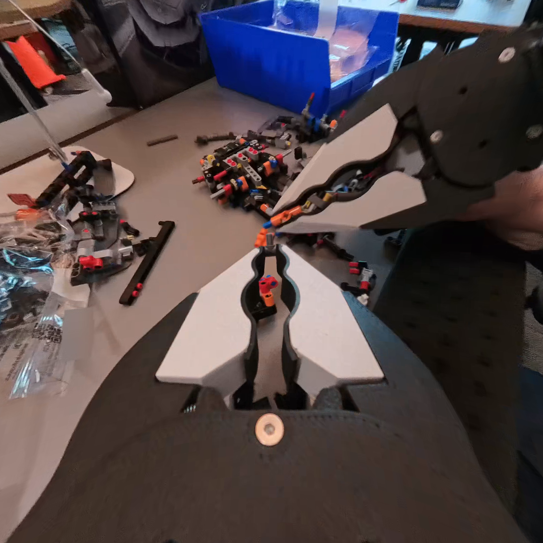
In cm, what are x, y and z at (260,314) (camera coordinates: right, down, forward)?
(-0.8, 3.4, 17.9)

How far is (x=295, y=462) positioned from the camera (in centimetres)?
4.4

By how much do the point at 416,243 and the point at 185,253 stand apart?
22.9 cm

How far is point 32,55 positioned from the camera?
2271mm

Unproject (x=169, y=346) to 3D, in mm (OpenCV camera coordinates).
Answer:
(-32, 24, 72)

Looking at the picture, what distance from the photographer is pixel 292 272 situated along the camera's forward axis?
0.107 meters

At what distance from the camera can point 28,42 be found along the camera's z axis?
2.315 metres

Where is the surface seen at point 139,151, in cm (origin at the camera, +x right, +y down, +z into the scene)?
(-20.3, -18.5, 35.0)

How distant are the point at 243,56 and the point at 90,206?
1.218 feet

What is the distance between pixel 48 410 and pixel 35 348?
0.055 m

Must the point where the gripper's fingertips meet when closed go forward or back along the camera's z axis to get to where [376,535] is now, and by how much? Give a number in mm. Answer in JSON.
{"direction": "back", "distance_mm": 115}

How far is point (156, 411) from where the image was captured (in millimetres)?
56

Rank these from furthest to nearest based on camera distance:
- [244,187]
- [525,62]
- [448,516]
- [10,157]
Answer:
1. [10,157]
2. [244,187]
3. [525,62]
4. [448,516]

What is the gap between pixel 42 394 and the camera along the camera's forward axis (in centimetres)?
16.6

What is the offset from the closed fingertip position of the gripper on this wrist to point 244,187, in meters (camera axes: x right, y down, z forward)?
(-0.032, -0.083, 0.117)

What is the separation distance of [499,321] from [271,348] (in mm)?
173

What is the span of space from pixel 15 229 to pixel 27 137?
301 mm

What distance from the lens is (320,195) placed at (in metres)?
0.269

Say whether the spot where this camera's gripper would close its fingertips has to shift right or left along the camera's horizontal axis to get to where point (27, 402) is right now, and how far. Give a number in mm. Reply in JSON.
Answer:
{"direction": "left", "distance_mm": 175}

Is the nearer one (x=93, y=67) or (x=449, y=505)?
(x=449, y=505)

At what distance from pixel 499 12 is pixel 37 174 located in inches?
77.30

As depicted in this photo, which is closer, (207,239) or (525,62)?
(525,62)

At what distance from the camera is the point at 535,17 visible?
151.0cm

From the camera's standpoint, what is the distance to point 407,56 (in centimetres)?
126.6

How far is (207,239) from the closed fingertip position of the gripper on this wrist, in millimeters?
120

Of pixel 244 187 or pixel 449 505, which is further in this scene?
pixel 244 187

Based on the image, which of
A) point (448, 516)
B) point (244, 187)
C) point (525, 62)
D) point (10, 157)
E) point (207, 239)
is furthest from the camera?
point (10, 157)
